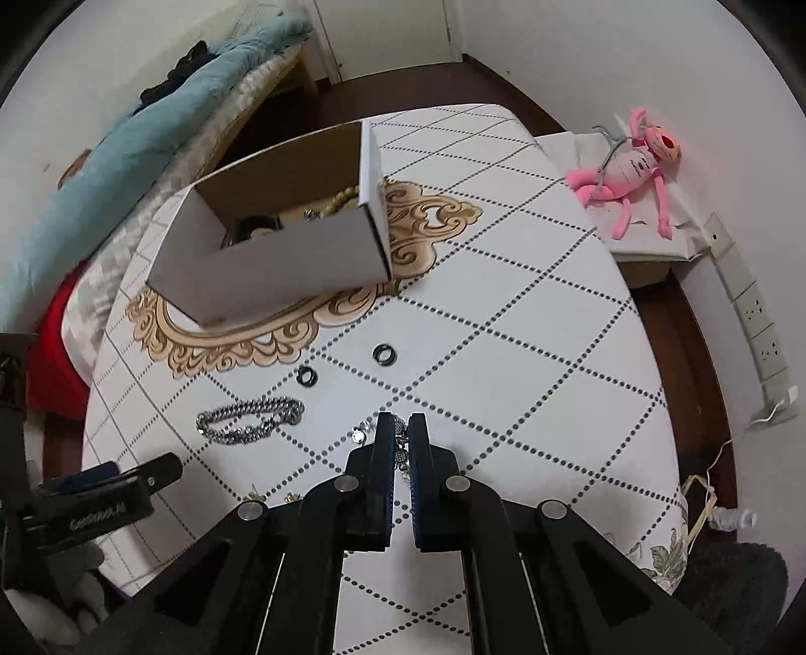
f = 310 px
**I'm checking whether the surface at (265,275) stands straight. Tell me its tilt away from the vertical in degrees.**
0°

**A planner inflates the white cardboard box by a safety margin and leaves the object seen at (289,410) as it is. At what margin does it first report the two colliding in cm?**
6.9 centimeters

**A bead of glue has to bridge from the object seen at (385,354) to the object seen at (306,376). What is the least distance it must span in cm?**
3.9 centimeters

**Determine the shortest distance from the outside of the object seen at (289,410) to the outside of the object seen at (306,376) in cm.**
1.0 centimeters

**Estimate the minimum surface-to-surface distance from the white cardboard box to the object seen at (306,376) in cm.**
5.1 centimeters

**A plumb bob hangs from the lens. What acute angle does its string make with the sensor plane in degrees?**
61°

